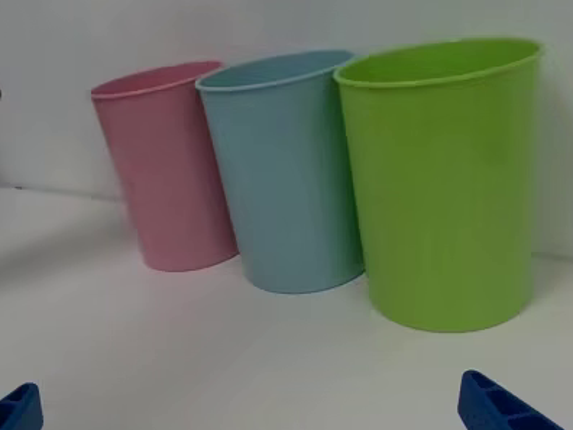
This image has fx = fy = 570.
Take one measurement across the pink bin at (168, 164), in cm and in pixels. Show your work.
Actual size ≈ 25.5 cm
Edge pixels: (155, 68), (172, 271)
Apparent size = √((172 − 155)² + (271 − 68)²) = 204 px
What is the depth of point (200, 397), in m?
0.480
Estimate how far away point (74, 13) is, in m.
0.783
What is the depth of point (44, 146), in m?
1.008
